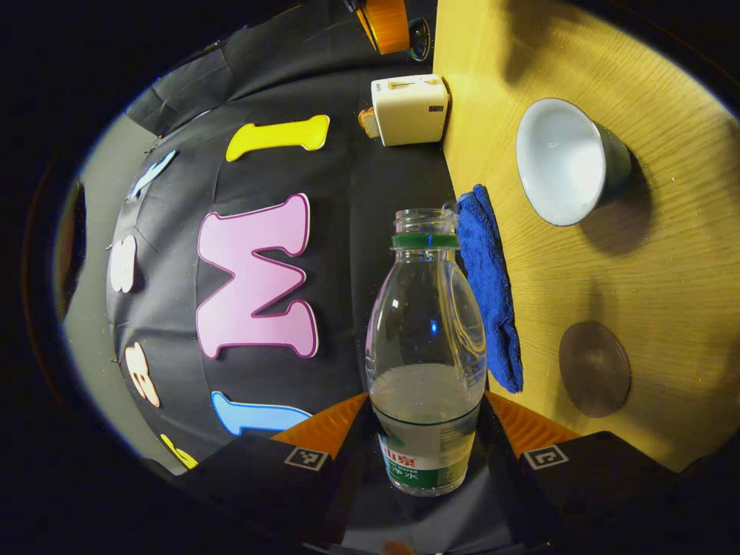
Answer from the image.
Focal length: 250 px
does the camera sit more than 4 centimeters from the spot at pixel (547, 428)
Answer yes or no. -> Yes.
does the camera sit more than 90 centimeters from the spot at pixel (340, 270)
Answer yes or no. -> No.
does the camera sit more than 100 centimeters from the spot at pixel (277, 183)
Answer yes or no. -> No.
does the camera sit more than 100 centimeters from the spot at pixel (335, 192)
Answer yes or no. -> No.
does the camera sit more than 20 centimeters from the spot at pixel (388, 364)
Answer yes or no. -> No.
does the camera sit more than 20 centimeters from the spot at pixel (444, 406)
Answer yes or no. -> No.
